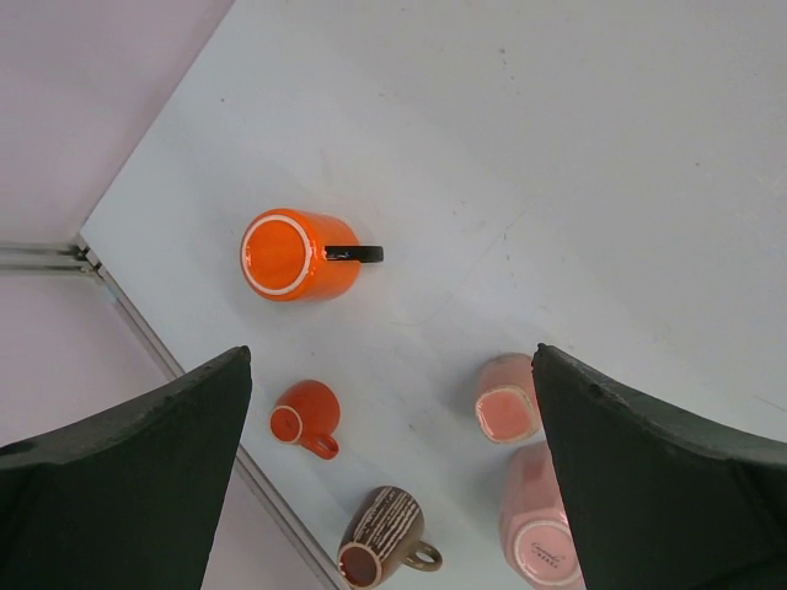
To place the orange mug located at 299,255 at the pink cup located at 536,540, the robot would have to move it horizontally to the right in the image.
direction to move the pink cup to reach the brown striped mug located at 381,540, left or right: left
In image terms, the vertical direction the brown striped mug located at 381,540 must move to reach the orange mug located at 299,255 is up.
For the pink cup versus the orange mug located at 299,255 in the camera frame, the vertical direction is down.
